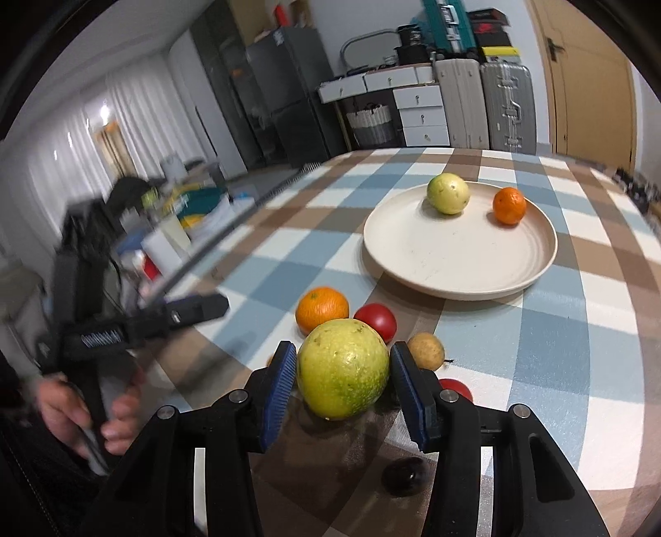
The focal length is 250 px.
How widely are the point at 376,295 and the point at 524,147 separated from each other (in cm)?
204.3

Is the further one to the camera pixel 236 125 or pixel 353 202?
pixel 236 125

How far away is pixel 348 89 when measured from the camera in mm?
1747

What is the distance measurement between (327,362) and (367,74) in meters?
2.336

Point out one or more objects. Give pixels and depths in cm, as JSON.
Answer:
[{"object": "yellow-green guava", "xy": [343, 368], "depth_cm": 10.8}, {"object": "small orange", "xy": [509, 205], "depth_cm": 23.8}, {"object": "checked bench", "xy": [550, 343], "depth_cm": 15.3}, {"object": "cream plate", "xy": [446, 264], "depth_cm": 24.6}]

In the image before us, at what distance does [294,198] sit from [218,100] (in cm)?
343.1

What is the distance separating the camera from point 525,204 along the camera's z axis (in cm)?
23.4

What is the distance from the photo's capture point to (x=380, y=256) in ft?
0.867

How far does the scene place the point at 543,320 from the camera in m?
0.169

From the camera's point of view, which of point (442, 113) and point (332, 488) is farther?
point (442, 113)

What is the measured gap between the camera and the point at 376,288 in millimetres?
255

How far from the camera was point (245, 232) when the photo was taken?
0.458 m

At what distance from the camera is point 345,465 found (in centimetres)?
14.0

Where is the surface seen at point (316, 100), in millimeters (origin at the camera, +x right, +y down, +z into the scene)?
(-261, -1826, 1996)

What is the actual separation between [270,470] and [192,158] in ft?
14.117

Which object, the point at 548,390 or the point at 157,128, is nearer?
the point at 548,390

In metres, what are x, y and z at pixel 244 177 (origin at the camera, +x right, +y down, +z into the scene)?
(-1.481, -1.642, 3.369)

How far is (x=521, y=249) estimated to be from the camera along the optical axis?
22.8cm
